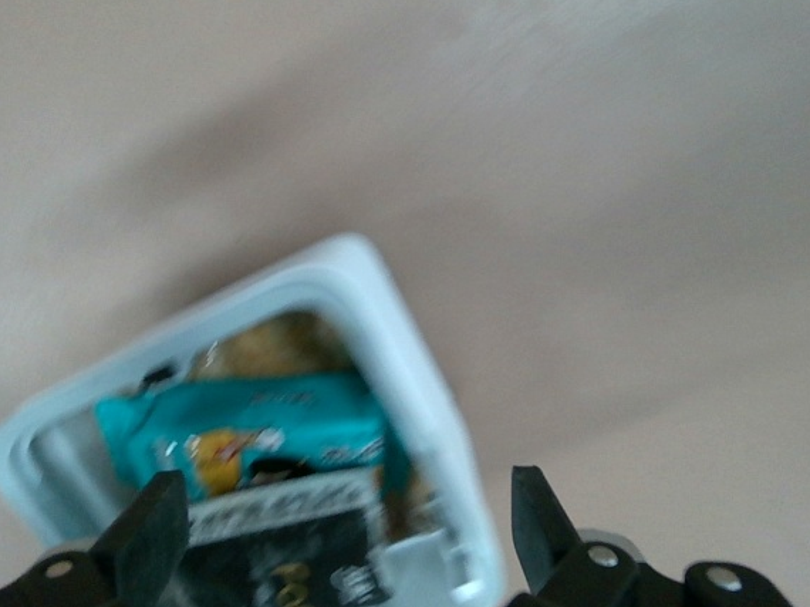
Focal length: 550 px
Which direction, right or left, gets the container at (47, 461) over to the teal packet at (233, 432)?
=> right
For the black snack packet at (296, 549) to end up at the container at (47, 461), does it shift right or left?
=> left
Vertically in the frame, which direction is the teal packet at (233, 432) from the black snack packet at (296, 549): down or up?
=> up
